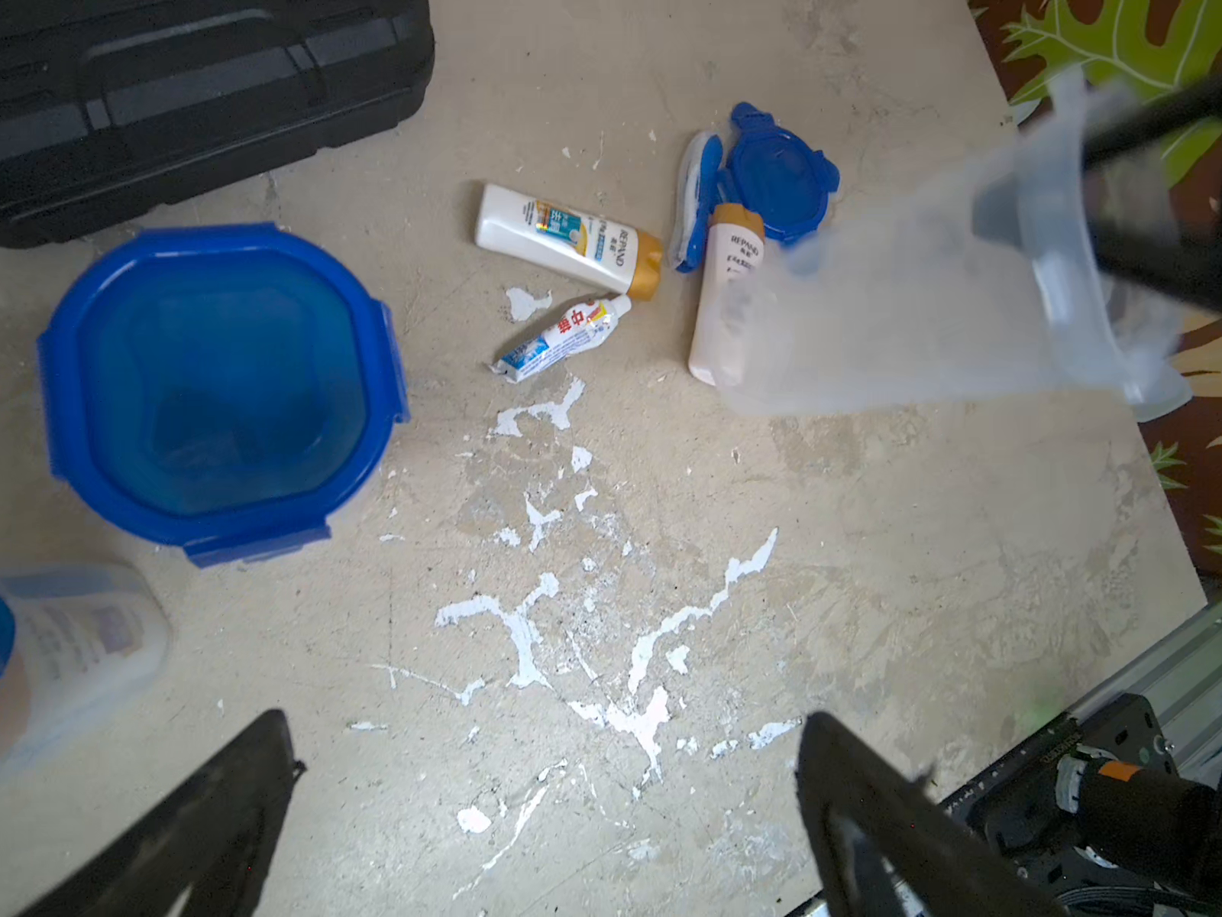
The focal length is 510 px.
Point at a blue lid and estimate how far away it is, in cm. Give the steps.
Location: (786, 179)
Endpoints: (731, 150), (824, 216)
Apparent size = sqrt((824 - 731)**2 + (216 - 150)**2) = 114 px
Actual size ~ 8.7 cm
Depth = focal length * actual size / apparent size = 510 * 8.7 / 114 = 38.9 cm
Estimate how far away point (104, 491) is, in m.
0.123
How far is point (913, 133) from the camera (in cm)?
45.5
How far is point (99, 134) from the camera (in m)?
0.217
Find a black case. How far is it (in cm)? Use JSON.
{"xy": [37, 116], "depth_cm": 20.5}
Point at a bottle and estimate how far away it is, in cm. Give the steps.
Location: (597, 250)
Endpoints: (480, 210), (659, 272)
Apparent size = sqrt((659 - 480)**2 + (272 - 210)**2) = 189 px
Actual size ~ 11.7 cm
Depth = focal length * actual size / apparent size = 510 * 11.7 / 189 = 31.6 cm
